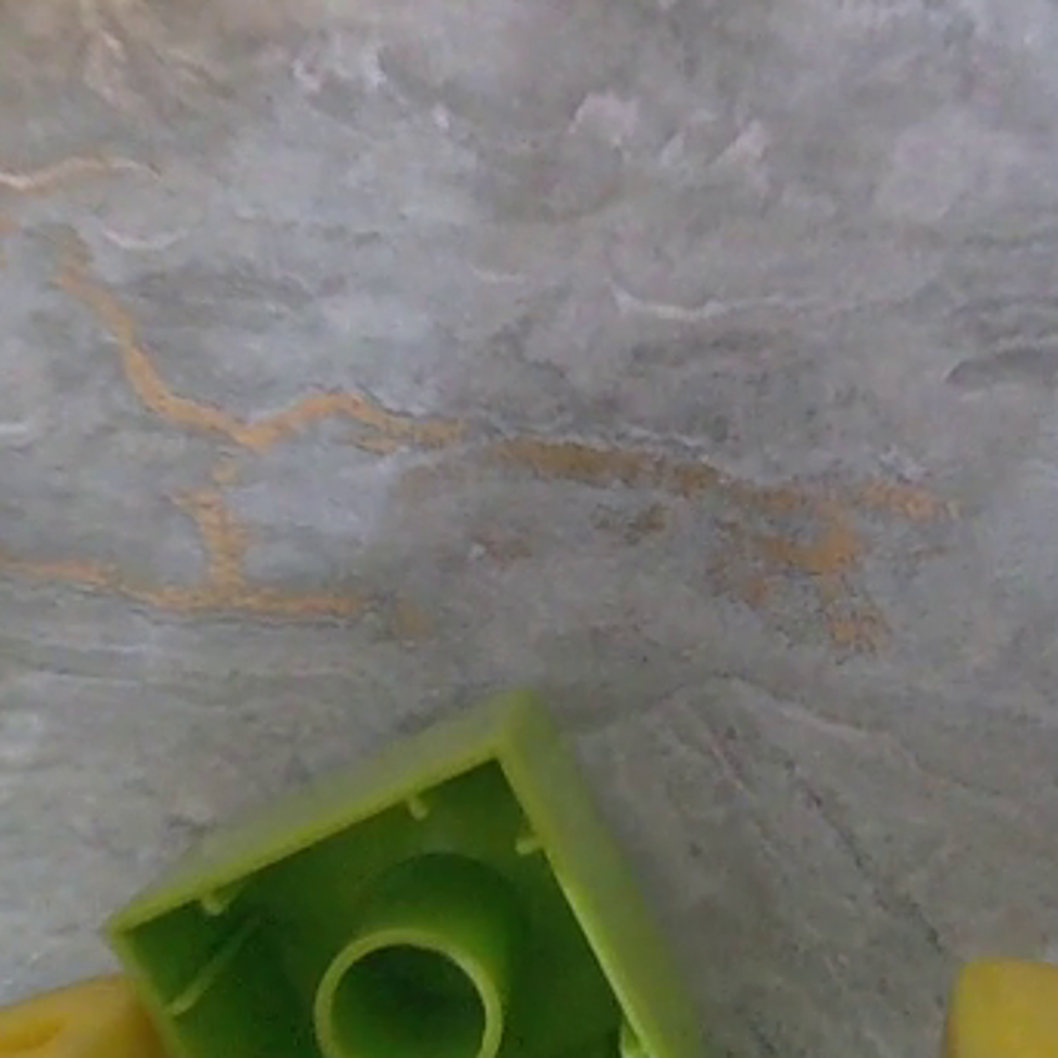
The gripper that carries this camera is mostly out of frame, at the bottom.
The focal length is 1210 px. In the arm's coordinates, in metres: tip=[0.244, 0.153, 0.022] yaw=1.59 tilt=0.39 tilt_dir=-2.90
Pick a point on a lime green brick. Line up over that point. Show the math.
Lime green brick: pixel (412, 1034)
Where the gripper would land: (577, 982)
Gap right in the image ≈ -0.013 m
Gap up in the image ≈ -0.001 m
Image right, in the arm's axes = (cos(yaw), sin(yaw)) = (cos(1.59), sin(1.59)) = (-0.019, 1.000)
Image up, in the arm's axes = (-sin(yaw), cos(yaw)) = (-1.000, -0.019)
Move = gap right × image right + gap up × image up = -0.013 × (-0.019, 1.000) + (-0.001) × (-1.000, -0.019) = (0.001, -0.013) m
Target = tip + move = (0.244, 0.153) + (0.001, -0.013) = (0.245, 0.140) m
Length of the move = √(0.001² + (-0.013)²) = 0.013 m
Lined up before moving (within 0.02 m)? 0.013 < 0.02, so yes
